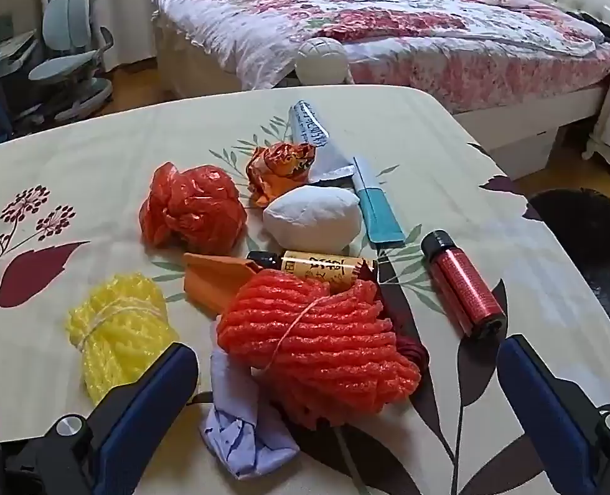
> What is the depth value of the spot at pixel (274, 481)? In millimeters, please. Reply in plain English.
Roughly 142 millimetres from the viewpoint.
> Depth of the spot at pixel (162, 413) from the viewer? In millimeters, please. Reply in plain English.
94 millimetres.
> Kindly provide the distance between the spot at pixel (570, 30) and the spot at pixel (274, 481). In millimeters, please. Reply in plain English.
Close to 1798 millimetres.
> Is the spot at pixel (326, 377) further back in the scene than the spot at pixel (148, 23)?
nope
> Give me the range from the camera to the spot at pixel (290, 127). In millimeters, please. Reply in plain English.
Around 359 millimetres.
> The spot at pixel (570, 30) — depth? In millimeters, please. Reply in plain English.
I'd say 1122 millimetres.
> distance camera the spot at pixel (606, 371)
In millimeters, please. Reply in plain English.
About 171 millimetres.
